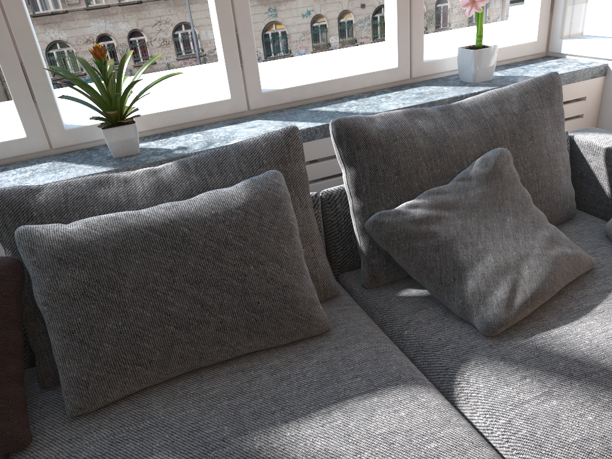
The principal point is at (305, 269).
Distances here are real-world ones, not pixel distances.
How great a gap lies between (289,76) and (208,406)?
155 feet

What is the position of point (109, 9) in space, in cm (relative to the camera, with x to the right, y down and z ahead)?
(-1797, -2374, 4838)

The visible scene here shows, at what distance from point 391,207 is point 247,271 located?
49 centimetres

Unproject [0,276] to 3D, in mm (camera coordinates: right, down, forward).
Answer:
(-676, 16, 1172)

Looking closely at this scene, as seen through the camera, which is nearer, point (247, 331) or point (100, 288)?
point (100, 288)

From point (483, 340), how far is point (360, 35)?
50.4m

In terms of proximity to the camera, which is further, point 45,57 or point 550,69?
point 45,57

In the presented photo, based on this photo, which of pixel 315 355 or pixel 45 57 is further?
pixel 45 57

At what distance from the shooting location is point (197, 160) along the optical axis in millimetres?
1406

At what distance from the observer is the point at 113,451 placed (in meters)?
1.10

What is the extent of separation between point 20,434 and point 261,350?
1.83ft

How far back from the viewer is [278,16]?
1855 inches

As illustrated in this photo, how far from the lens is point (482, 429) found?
111 cm

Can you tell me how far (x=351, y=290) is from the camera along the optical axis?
1625 mm

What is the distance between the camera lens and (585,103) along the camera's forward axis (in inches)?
83.8

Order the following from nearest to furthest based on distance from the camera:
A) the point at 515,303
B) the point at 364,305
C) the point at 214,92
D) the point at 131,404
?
1. the point at 131,404
2. the point at 515,303
3. the point at 364,305
4. the point at 214,92

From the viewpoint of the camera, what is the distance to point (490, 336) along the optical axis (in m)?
1.29

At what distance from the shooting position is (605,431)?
3.39 ft

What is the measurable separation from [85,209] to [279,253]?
48 cm

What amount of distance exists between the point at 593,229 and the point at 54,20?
5667 centimetres

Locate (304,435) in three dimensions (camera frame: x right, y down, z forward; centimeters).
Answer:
(0, 34, 108)

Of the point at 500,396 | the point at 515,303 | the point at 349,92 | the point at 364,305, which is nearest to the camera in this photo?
the point at 500,396

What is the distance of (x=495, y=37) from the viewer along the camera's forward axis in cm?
4106
